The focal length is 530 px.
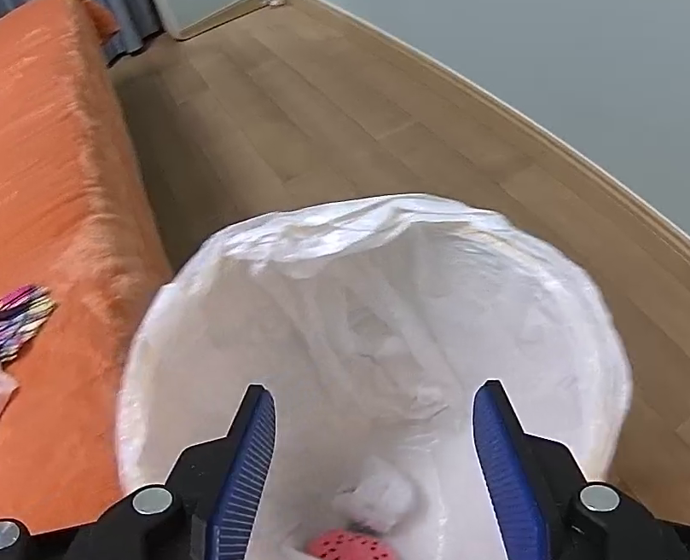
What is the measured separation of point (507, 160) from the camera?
109.8 cm

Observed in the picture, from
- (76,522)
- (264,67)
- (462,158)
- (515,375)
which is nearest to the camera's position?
(76,522)

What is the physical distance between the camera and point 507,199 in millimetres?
1030

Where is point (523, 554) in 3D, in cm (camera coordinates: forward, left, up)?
(7.5, -2.9, -4.6)

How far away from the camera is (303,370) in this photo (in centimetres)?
40.6

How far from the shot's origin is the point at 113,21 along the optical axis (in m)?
1.407

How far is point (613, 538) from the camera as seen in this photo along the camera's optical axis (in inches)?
2.59

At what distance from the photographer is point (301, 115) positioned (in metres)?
1.352

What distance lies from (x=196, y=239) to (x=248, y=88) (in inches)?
24.74

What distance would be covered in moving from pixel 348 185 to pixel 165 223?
0.433 metres

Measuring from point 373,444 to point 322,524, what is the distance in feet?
0.254

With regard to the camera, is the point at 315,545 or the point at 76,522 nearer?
the point at 76,522

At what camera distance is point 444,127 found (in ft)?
3.968

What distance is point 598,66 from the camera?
0.800 m

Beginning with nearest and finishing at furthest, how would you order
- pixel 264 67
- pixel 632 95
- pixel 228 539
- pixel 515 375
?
1. pixel 228 539
2. pixel 515 375
3. pixel 632 95
4. pixel 264 67

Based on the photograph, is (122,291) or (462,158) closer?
(122,291)

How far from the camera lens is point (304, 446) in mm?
406

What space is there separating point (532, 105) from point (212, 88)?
0.999 meters

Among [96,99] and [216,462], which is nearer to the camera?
[216,462]

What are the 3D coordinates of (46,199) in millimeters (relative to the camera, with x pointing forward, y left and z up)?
(476, 306, 80)

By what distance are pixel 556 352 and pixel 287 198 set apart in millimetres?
956

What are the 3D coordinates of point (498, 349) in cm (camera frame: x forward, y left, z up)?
(33.5, -10.0, -4.5)

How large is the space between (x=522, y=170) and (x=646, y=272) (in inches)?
13.88
